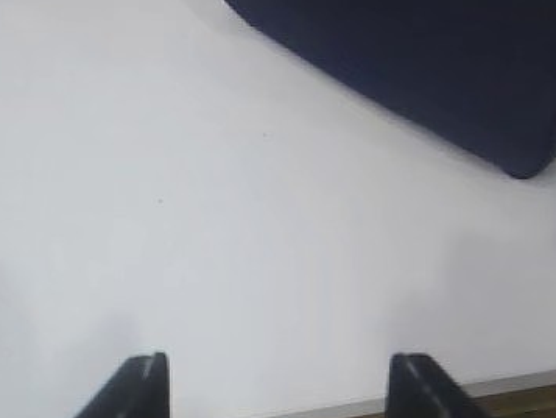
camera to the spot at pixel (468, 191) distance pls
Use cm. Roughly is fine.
I'd say 33cm.
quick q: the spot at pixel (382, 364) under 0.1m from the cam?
no
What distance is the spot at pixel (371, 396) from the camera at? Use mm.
Estimated at 268mm.
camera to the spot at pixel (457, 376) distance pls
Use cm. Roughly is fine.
Roughly 28cm from the viewpoint.
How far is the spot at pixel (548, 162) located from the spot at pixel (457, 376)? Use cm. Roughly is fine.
Looks like 11cm.
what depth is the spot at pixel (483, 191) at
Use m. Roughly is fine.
Around 0.33m.
